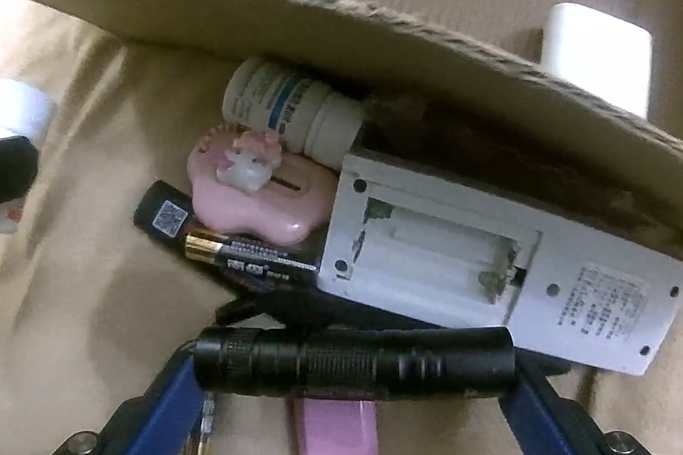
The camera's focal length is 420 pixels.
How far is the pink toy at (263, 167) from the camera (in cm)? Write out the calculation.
Physical size ≈ 3.4 cm
Edge pixels: (248, 233), (272, 132)
Size in the image = sqrt((272 - 248)^2 + (233 - 132)^2) = 104 px
Depth = focal length * physical size / size in the image = 420 * 3.4 / 104 = 13.7 cm
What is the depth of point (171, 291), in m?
0.139
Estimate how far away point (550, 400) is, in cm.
8.7
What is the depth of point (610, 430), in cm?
12.3
